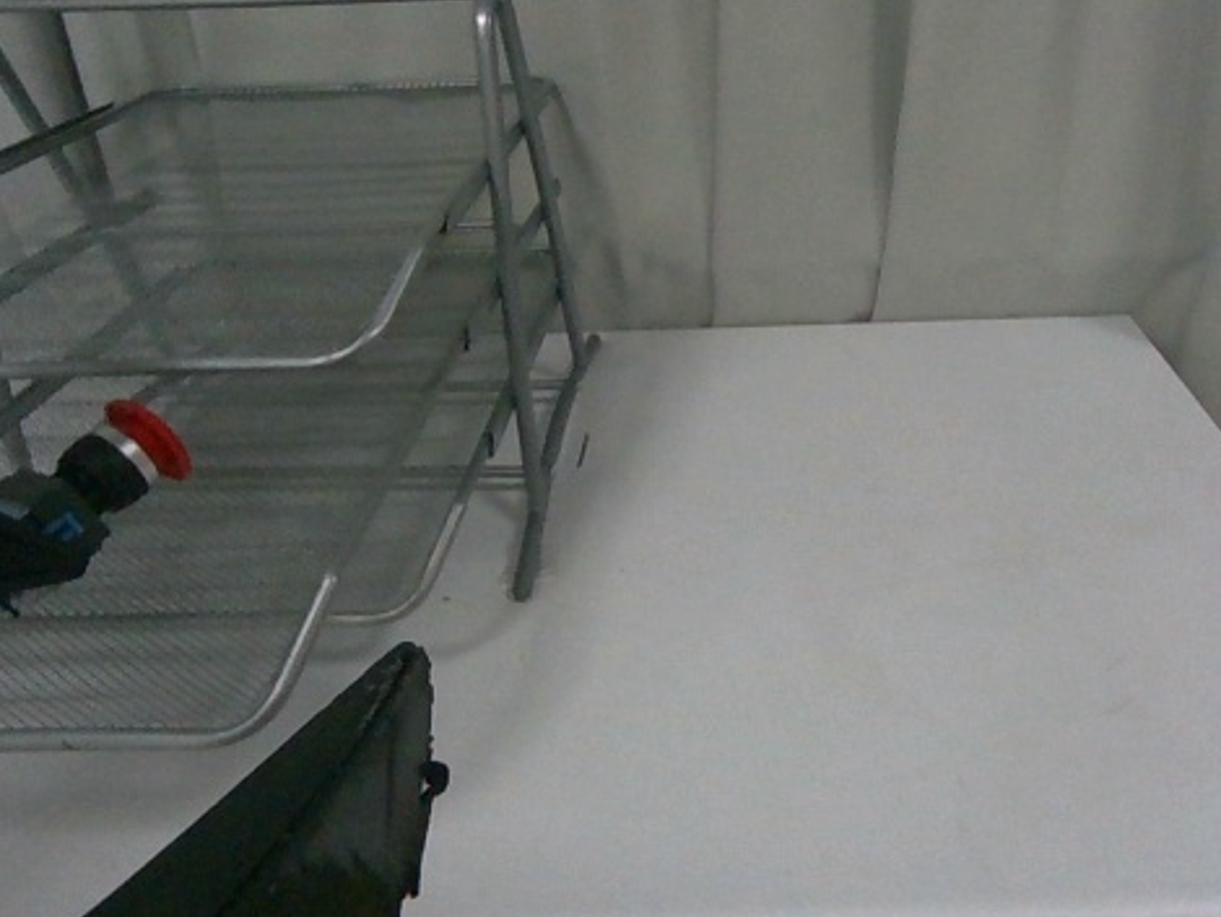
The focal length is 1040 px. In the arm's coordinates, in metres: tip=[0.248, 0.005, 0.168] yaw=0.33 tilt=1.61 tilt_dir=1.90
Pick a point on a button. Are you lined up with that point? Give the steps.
Button: pixel (146, 445)
Where the gripper would land if lowered straight down: below the picture
Error right in the picture ≈ -0.221 m
Error up in the picture ≈ 0.243 m
Picture right, in the arm's axes = (cos(yaw), sin(yaw)) = (cos(0.33), sin(0.33)) = (0.946, 0.324)
Picture up, in the arm's axes = (-sin(yaw), cos(yaw)) = (-0.324, 0.946)
Move = error right × picture right + error up × picture up = -0.221 × (0.946, 0.324) + 0.243 × (-0.324, 0.946) = (-0.288, 0.158) m
Goal = tip + move = (0.248, 0.005) + (-0.288, 0.158) = (-0.040, 0.163) m
Length of the move = √((-0.288)² + 0.158²) = 0.328 m
Lined up (within 0.02 m)? 0.328 ≥ 0.02, so no
